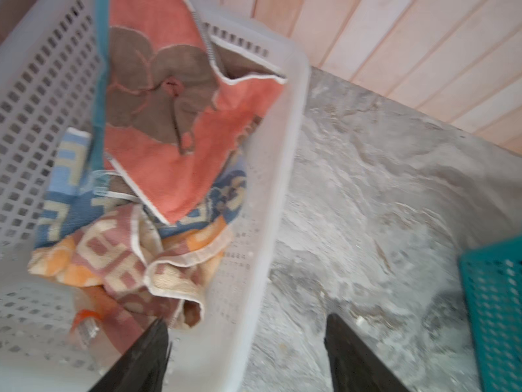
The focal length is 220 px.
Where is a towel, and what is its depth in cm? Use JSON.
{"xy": [192, 93], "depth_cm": 28.3}
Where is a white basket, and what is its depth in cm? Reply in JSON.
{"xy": [5, 313], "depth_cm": 17.6}
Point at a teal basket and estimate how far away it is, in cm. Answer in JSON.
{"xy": [503, 335], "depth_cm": 28.9}
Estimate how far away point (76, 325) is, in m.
0.185
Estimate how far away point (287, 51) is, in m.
0.252
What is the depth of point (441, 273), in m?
0.344
